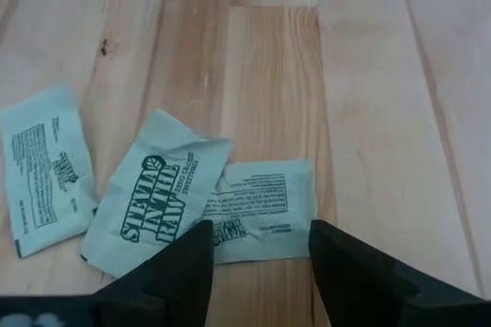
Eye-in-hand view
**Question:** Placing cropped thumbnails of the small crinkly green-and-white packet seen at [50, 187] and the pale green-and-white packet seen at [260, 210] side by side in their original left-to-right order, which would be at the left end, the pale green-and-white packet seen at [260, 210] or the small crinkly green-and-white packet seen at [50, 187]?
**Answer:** the small crinkly green-and-white packet

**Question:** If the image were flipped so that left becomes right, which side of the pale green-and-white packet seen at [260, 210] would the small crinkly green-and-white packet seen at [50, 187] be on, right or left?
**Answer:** right

